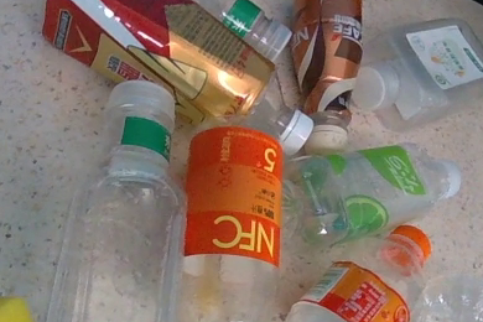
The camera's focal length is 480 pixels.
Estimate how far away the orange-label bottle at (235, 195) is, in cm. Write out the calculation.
Actual size ≈ 5.2 cm
Edges: (187, 193), (279, 197)
Apparent size = √((279 − 187)² + (197 − 193)²) = 92 px
Depth = focal length × actual size / apparent size = 480 × 5.2 / 92 = 27.1 cm
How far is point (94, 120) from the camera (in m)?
0.31
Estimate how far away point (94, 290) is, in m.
0.21
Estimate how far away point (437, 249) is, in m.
0.39
